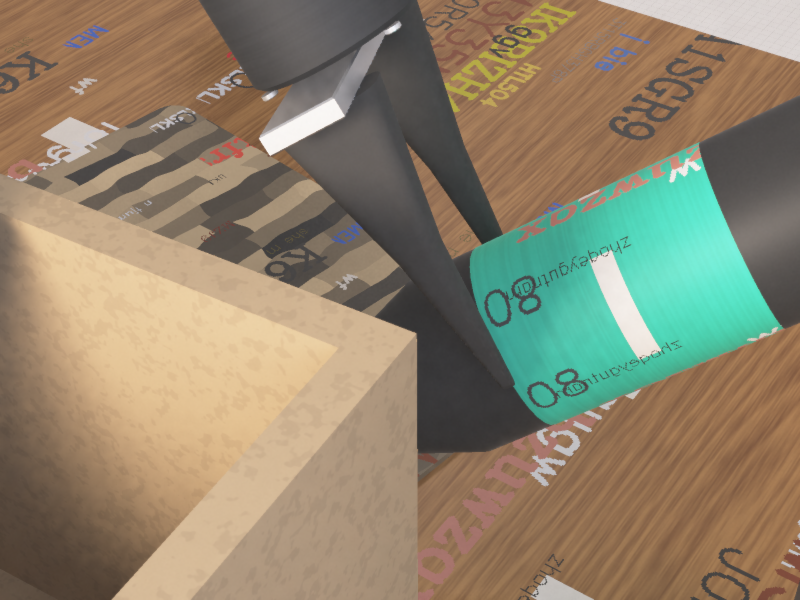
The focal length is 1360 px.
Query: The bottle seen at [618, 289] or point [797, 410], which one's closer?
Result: The bottle seen at [618, 289]
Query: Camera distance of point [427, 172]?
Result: Approx. 63.4 cm
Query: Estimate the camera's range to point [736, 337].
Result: Approx. 38.6 cm
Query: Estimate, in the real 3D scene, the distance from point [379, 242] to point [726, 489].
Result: Approx. 19.0 cm
